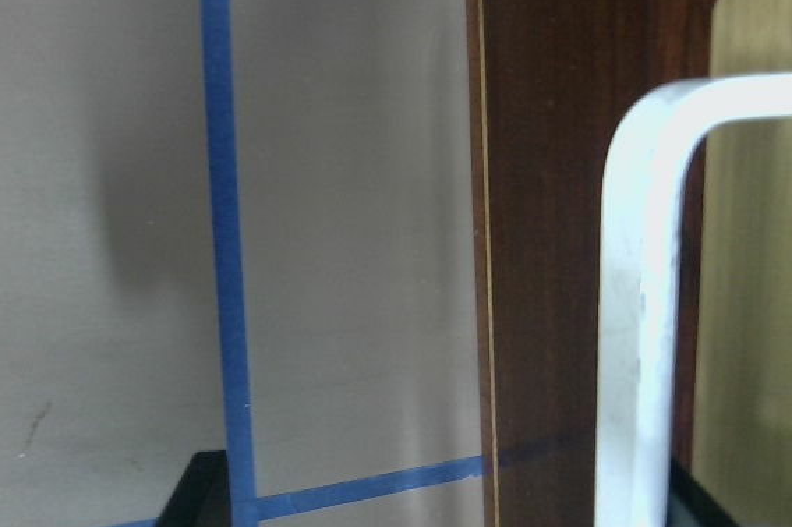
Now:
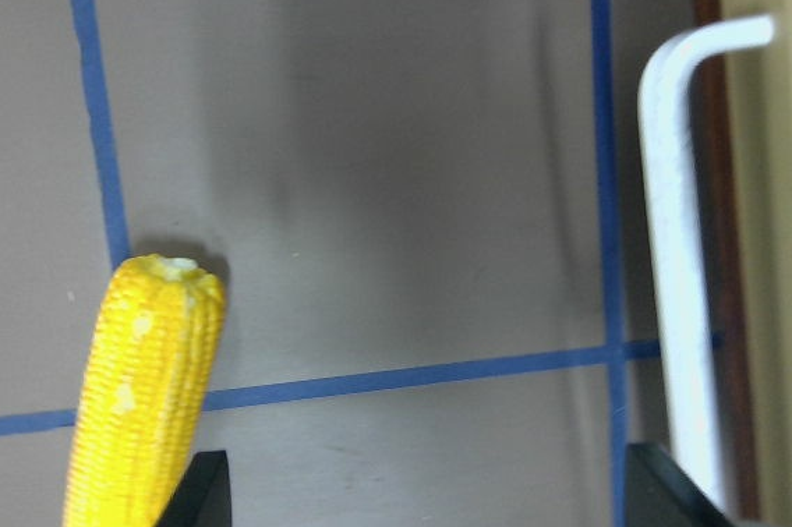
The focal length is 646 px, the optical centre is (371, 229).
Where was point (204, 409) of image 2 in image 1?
out of view
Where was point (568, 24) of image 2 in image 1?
[170, 78]
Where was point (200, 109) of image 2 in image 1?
out of view
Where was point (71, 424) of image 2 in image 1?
out of view
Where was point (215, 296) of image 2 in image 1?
out of view
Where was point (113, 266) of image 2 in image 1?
out of view
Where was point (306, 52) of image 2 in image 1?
out of view
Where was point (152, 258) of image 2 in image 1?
out of view
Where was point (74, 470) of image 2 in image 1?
out of view
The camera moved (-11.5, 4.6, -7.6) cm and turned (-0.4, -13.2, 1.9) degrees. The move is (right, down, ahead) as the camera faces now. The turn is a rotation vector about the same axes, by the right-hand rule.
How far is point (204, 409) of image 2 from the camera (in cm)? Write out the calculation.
Same point in image 1: out of view, so can't triangulate
Estimated depth ≈ 32.5 cm
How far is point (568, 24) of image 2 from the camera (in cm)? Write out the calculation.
Same point in image 1: (170, 78)
Lens distortion: small
Corrected for the turn = (170, 78) rotated by (0.4, 13.2, -1.9) degrees = (320, 84)
Shift in x = 320 − 568 = -248 px
Pixels from centre = 320 − 371 = -51 px
Depth = (focal length × move right − pixels from centre × move ahead) ÷ shift = (646 × (-11.5) − (-51) × (-7.6)) ÷ (-248) = (-7429 − 387.6) ÷ (-248) = -7816.6 ÷ (-248) = 31.5 cm
